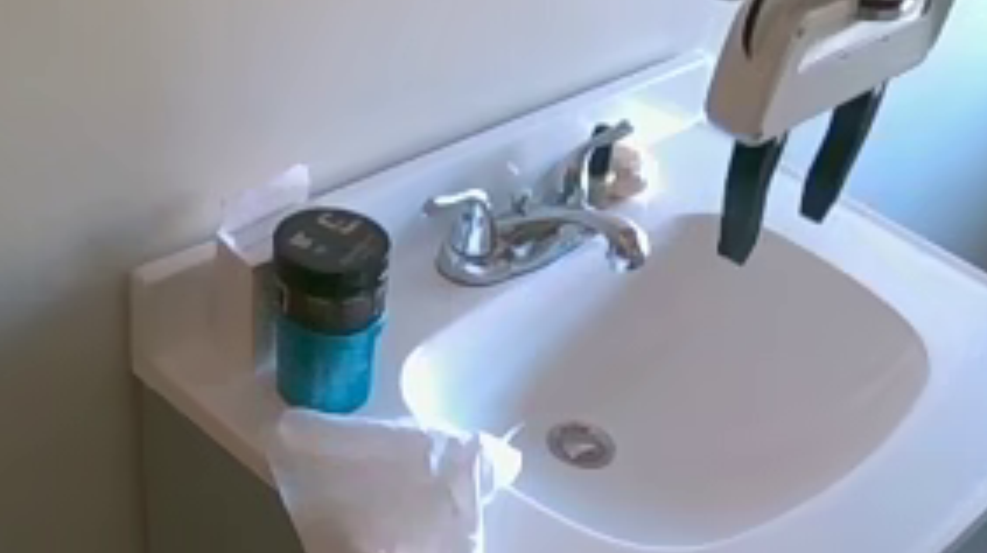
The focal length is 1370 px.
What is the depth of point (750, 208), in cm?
79.6
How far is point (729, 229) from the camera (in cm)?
81.7
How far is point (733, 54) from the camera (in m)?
0.711
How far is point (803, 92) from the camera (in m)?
0.738
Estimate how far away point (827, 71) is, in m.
0.746
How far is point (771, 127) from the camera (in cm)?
73.3
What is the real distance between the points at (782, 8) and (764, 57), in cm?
2.5
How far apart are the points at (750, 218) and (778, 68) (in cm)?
11.5
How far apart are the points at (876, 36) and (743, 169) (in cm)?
10.2
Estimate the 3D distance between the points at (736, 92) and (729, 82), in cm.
0.7
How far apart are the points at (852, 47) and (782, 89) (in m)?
0.066
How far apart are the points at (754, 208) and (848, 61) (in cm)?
9.4
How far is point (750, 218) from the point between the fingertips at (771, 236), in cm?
6.4
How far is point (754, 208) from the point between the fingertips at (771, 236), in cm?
7.0
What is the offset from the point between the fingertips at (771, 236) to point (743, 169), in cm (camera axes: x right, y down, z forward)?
-3.2, -2.5, -7.6
